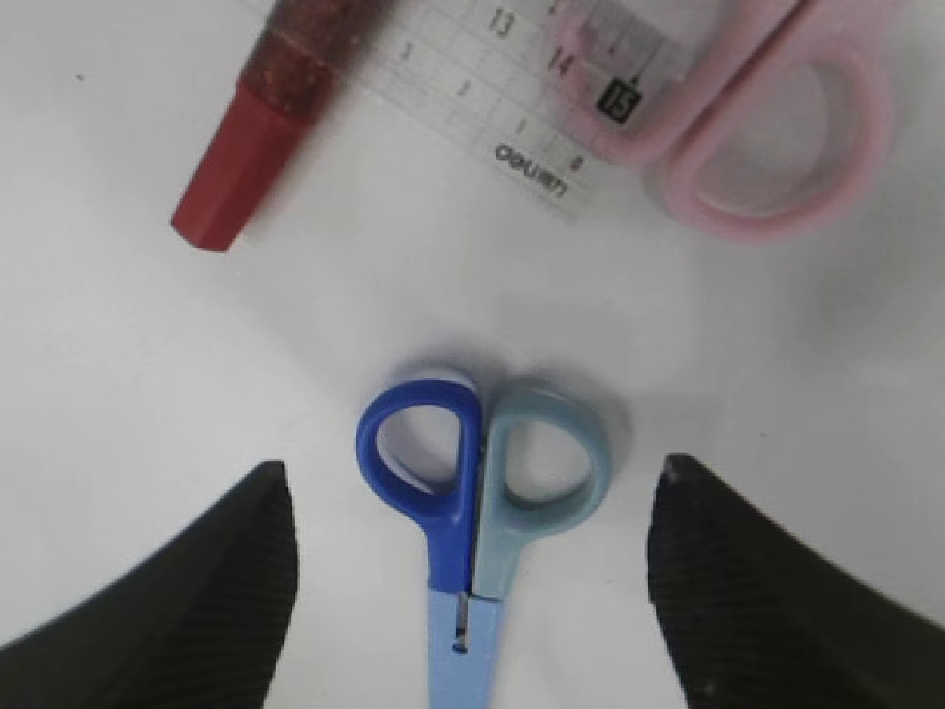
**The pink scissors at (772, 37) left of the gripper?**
No

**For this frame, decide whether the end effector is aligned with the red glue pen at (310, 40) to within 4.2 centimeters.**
No

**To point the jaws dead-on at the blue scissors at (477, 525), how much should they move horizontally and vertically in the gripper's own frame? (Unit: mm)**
To center the blue scissors at (477, 525) on the tool axis, the gripper moves 2 millimeters to the right and 32 millimeters down.

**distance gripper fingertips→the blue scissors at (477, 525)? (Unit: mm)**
Around 42 millimeters, I'd say.

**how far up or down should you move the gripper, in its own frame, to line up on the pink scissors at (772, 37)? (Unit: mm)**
The up/down move of the end effector in its own frame that lines it up with the pink scissors at (772, 37) is 68 millimeters up.

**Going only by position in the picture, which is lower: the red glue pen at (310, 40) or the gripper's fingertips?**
The gripper's fingertips are lower in the picture.

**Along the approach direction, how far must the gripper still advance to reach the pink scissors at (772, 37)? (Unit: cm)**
Approx. 1.3 centimeters.

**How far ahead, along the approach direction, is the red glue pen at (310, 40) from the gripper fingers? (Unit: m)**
The red glue pen at (310, 40) is 0.018 meters ahead.

